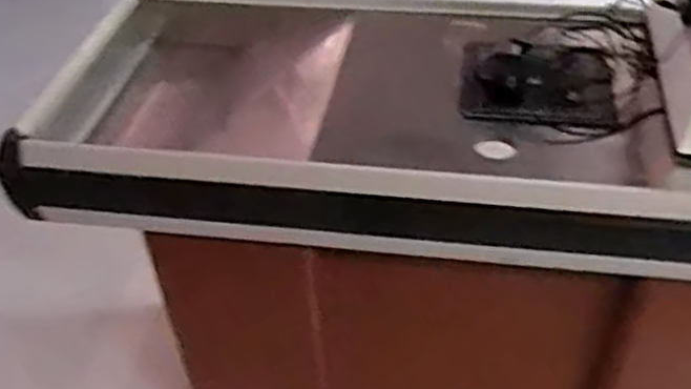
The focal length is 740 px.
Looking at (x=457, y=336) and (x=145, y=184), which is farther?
(x=457, y=336)

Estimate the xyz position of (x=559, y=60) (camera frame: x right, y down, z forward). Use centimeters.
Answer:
(36.0, -22.1, 126.0)

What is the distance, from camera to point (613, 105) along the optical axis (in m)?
1.15

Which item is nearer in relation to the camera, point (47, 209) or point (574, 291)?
point (47, 209)

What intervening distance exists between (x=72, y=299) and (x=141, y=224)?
107.8 centimetres

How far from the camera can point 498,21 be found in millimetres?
1381

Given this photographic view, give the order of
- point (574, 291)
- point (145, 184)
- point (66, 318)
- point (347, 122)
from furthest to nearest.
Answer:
point (66, 318)
point (347, 122)
point (574, 291)
point (145, 184)

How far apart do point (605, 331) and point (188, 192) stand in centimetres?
76.8

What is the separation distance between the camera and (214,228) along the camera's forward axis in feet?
3.59

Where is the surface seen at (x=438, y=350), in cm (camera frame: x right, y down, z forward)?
(19.0, 31.9, 147.5)

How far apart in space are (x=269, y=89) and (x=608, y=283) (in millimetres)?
779

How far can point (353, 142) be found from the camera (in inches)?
57.17

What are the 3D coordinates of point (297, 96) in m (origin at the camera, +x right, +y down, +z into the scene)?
(-0.098, -0.200, 1.574)

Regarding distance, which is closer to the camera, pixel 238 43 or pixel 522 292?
pixel 522 292

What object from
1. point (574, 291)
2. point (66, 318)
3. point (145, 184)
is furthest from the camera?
point (66, 318)

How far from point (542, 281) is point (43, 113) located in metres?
0.92

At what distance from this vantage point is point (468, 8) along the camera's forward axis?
1388 millimetres

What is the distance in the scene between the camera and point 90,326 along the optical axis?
6.626 ft

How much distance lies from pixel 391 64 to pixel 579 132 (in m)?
0.41

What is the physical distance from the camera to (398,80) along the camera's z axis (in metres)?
1.41

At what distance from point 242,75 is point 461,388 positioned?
78.3 centimetres

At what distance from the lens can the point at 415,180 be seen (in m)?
1.02

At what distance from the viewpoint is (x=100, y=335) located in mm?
2021
